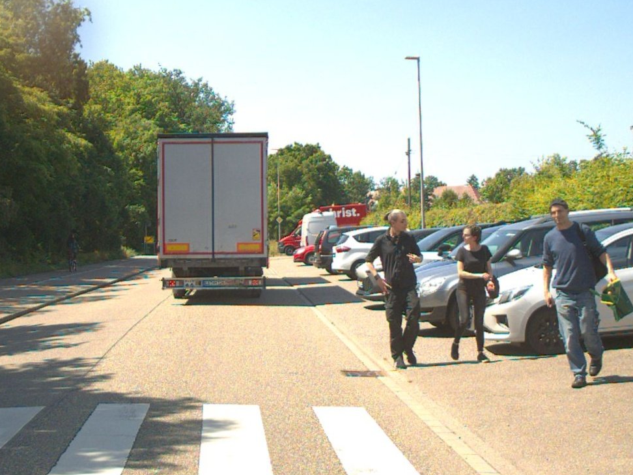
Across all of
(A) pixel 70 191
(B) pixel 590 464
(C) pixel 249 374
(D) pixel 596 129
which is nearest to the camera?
(B) pixel 590 464

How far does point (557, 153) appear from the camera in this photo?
3099 cm

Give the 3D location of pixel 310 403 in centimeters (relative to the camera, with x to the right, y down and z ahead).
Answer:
(-6, 152, 1014)

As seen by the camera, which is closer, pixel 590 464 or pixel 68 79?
pixel 590 464

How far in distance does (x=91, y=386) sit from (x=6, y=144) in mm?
30956

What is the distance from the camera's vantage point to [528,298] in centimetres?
1334

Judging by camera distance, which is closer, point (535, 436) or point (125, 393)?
point (535, 436)

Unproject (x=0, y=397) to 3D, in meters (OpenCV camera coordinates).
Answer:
(-3.23, 1.57, 10.55)

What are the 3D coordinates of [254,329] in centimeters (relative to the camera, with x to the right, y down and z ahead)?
(-106, 149, 1795)

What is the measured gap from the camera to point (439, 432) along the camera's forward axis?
28.7 feet

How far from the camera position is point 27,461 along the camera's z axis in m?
7.24

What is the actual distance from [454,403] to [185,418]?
2.71m

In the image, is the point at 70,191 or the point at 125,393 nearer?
the point at 125,393

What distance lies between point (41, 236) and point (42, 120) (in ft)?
19.0

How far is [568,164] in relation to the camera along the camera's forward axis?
31.9 m

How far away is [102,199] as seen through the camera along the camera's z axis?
68170 mm

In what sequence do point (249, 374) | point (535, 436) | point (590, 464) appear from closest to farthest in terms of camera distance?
point (590, 464)
point (535, 436)
point (249, 374)

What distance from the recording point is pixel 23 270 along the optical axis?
45.9 m

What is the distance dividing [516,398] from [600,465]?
2.88 metres

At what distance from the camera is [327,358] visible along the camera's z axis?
45.9ft

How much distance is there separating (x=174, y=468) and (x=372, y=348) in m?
8.08

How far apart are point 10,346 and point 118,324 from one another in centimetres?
309

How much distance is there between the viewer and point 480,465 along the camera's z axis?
7.42m
